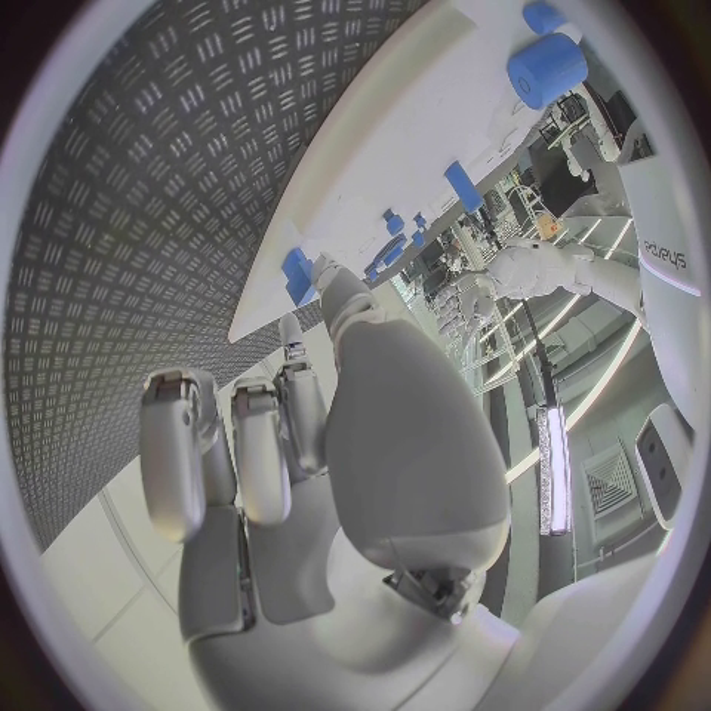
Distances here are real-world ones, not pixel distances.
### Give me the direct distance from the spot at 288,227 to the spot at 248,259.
3 cm

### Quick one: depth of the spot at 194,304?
10 cm

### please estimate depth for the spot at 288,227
10 cm

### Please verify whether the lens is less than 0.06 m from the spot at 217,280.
Nope

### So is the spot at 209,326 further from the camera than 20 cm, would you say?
Nope

